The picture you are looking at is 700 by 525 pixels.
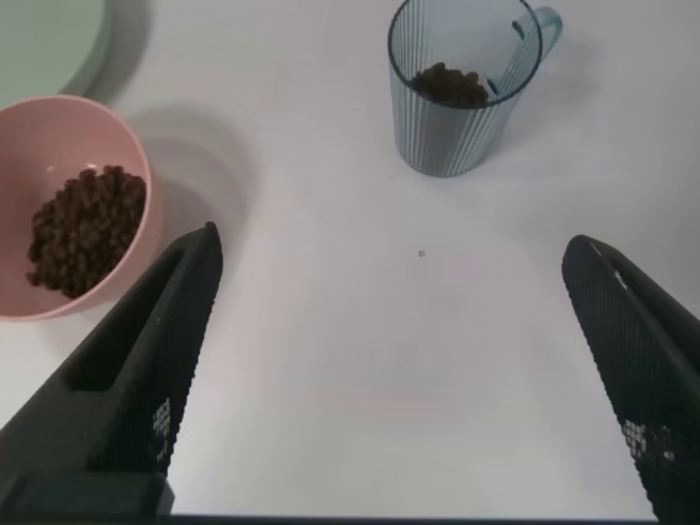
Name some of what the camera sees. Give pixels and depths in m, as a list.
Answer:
- cup (460, 88): 0.335 m

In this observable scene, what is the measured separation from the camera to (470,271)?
0.346 metres

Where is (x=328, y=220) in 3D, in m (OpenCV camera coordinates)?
(-0.016, -0.031, 0.361)

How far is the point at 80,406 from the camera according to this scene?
0.244 feet

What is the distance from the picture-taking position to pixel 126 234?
0.335 metres

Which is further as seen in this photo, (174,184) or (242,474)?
(174,184)

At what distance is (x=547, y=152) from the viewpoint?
36.4cm

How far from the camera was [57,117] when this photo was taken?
32.7 centimetres

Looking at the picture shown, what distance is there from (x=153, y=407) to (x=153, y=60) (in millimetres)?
397

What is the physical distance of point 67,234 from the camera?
332mm

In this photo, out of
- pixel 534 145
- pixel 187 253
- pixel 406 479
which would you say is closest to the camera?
pixel 187 253

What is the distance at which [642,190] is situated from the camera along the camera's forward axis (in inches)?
13.90

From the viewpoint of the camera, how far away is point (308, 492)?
31.8cm

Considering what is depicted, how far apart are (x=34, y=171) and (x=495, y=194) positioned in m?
0.342

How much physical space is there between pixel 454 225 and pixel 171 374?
0.951 feet

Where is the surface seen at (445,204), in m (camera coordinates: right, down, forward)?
(0.073, -0.044, 0.359)

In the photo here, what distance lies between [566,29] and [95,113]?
1.207ft

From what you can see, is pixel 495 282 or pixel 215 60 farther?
pixel 215 60
